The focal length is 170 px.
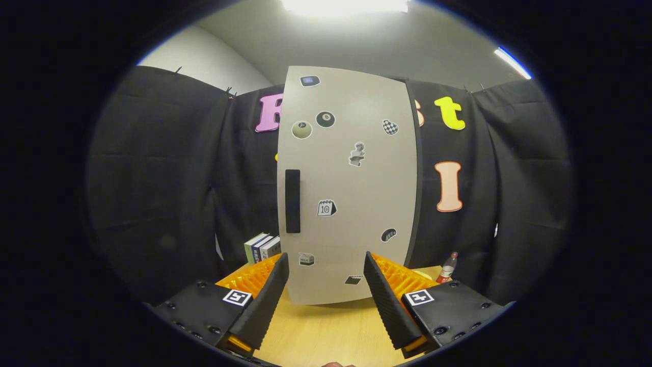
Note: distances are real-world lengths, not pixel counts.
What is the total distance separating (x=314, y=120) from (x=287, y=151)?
0.099 meters

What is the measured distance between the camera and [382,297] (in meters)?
0.089

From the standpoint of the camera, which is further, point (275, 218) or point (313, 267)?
point (275, 218)

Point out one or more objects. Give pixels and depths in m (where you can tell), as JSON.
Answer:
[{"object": "pale round ball", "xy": [302, 129], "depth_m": 0.323}, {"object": "shoe cabinet", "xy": [352, 188], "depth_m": 0.353}, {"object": "black billiard ball", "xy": [325, 119], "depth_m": 0.332}, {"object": "small clear plastic bottle", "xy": [447, 268]}, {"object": "little calendar", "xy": [327, 208], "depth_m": 0.344}, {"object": "pale wood-grain worktop", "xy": [326, 333]}]

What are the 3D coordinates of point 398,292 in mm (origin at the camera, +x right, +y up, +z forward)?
(44, -75, 81)

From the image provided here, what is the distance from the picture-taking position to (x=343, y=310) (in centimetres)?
46.1

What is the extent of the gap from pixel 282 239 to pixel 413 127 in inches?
17.93

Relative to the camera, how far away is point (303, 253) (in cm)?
33.9

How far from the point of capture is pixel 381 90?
35.5 cm

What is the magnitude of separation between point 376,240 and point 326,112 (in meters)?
0.357

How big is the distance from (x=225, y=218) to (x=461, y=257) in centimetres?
148.7

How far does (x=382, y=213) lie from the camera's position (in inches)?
14.62

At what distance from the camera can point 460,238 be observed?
72.2 cm

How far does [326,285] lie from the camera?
35.8 cm

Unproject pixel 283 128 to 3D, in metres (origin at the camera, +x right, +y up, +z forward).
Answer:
(-0.097, 0.147, 0.314)

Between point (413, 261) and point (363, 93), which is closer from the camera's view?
point (363, 93)

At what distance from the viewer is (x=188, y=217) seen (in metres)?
0.668
